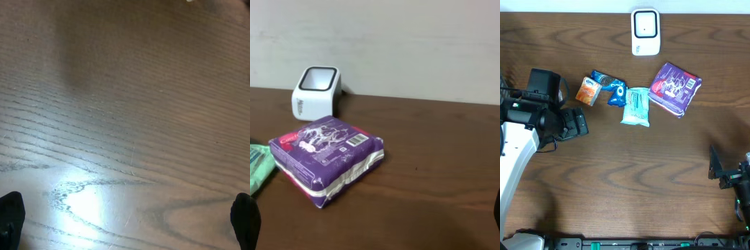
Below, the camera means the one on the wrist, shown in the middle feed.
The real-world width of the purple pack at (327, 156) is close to 118 mm.
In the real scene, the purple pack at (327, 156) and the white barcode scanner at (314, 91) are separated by 211 mm, point to point.
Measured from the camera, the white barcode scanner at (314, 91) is 475 mm away.
